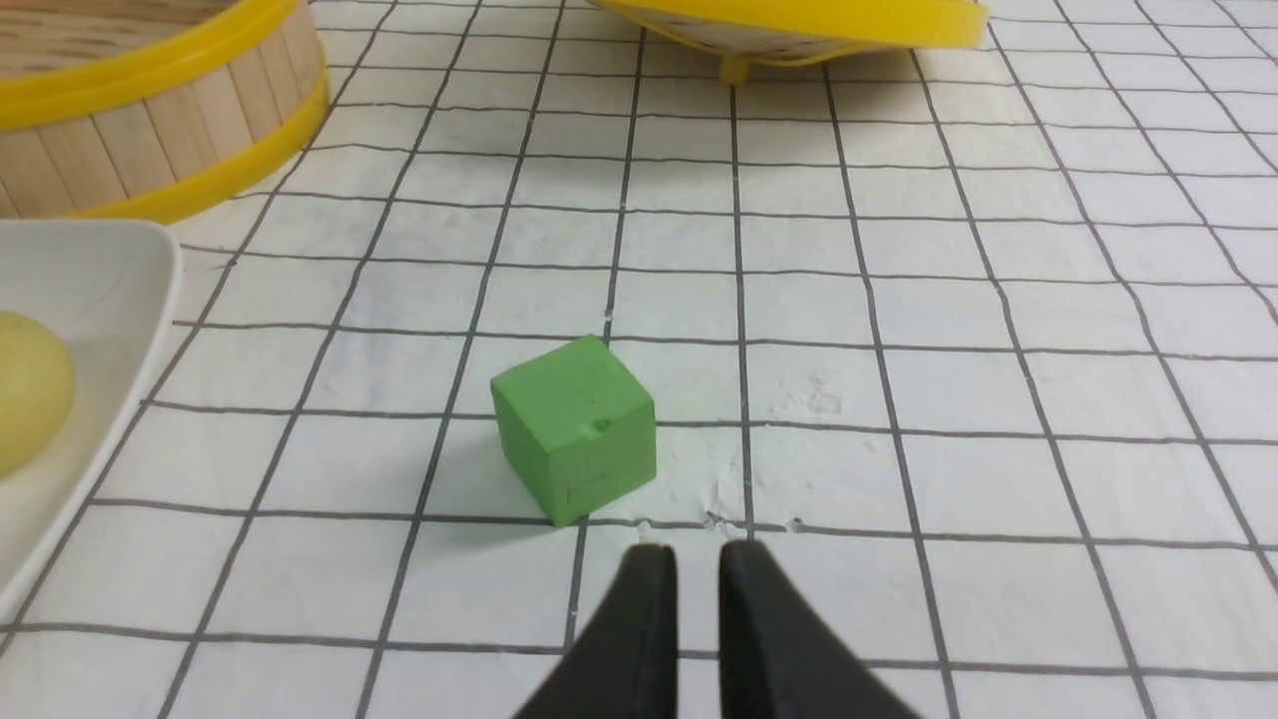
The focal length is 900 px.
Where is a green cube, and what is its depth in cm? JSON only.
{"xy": [576, 428], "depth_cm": 24.4}
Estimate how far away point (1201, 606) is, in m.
0.247
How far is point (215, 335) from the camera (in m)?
0.323
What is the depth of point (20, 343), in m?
0.259
